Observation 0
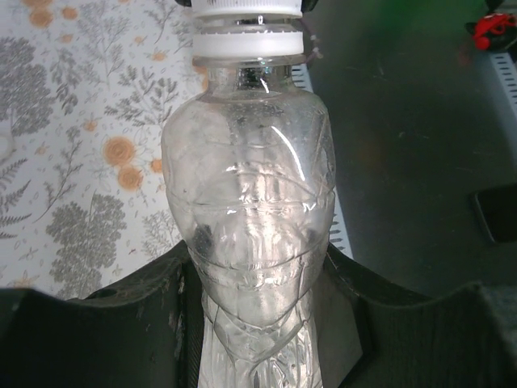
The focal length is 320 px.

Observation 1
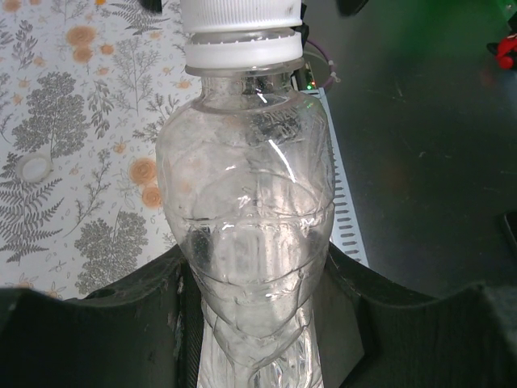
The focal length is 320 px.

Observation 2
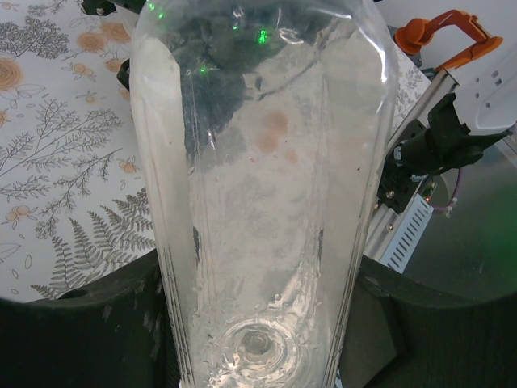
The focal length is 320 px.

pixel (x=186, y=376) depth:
0.078 m
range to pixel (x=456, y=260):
0.504 m
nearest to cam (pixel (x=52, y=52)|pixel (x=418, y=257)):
pixel (x=52, y=52)
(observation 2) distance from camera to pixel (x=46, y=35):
0.364 m
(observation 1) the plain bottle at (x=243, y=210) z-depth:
0.078 m
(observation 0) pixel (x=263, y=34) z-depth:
0.075 m
